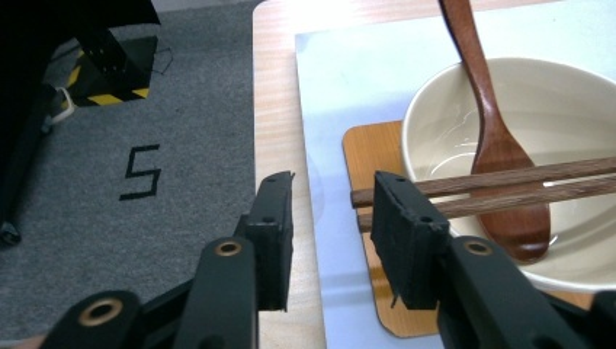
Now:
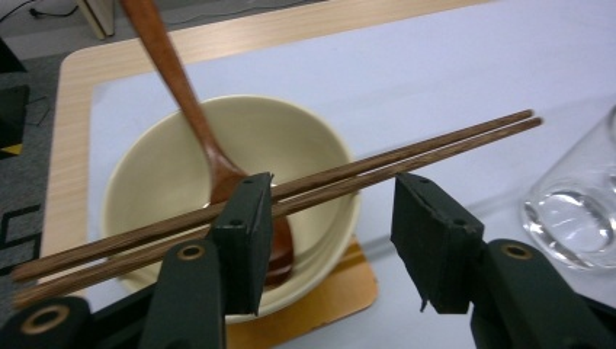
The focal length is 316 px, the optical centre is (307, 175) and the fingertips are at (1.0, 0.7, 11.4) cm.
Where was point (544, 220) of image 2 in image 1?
out of view
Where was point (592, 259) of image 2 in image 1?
out of view
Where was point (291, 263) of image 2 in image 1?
[545, 241]
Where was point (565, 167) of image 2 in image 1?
out of view
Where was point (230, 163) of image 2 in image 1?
[503, 127]
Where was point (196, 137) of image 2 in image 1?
[476, 94]
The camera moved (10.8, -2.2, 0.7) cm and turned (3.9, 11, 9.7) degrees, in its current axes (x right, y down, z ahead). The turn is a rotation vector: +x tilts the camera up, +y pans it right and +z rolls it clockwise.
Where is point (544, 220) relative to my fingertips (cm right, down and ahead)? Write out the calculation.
In image 1: out of view, so can't triangulate
Estimated depth ≈ 20.0 cm
Right of the camera ≈ 15.2 cm
Down from the camera ≈ 2.9 cm
From the fingertips = (right, down, depth) - fingertips = (15.2, 2.9, 20.0) - (1.0, 0.7, 11.4) = (14.2, 2.2, 8.6) cm
Between the fingers? no
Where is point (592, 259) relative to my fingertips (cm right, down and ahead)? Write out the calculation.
In image 1: out of view, so can't triangulate
Estimated depth ≈ 18.9 cm
Right of the camera ≈ 17.2 cm
Down from the camera ≈ 5.1 cm
From the fingertips = (right, down, depth) - fingertips = (17.2, 5.1, 18.9) - (1.0, 0.7, 11.4) = (16.2, 4.4, 7.5) cm
Between the fingers? no
